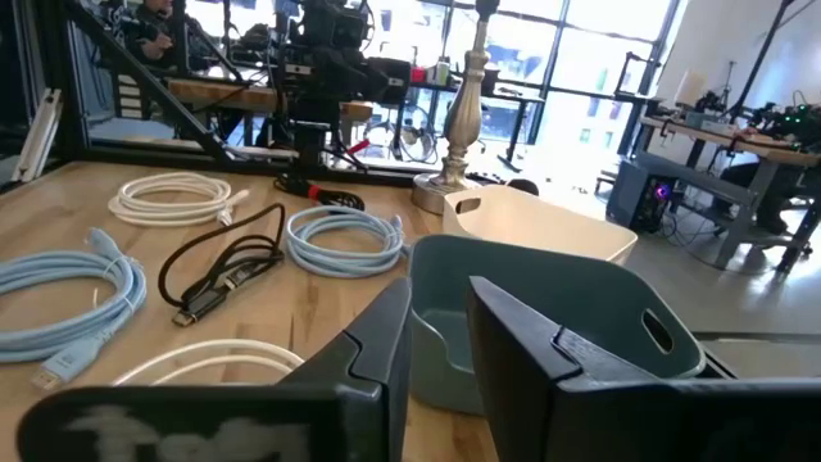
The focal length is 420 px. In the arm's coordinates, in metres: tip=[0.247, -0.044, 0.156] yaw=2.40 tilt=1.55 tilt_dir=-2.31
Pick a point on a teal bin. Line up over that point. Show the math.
Teal bin: pixel (585, 293)
Going straight down, the gripper lands: below the image
Error right in the image ~ 0.168 m
Error up in the image ~ 0.247 m
Image right, in the arm's axes = (cos(yaw), sin(yaw)) = (cos(2.40), sin(2.40)) = (-0.737, 0.675)
Image up, in the arm's axes = (-sin(yaw), cos(yaw)) = (-0.675, -0.737)
Move = error right * image right + error up * image up = 0.168 * (-0.737, 0.675) + 0.247 * (-0.675, -0.737) = (-0.291, -0.069) m
New position = tip + move = (0.247, -0.044) + (-0.291, -0.069) = (-0.044, -0.113) m
Length of the move = sqrt((-0.291)**2 + (-0.069)**2) = 0.299 m
Already lined up (within 0.02 m)? 0.299 >= 0.02, so no
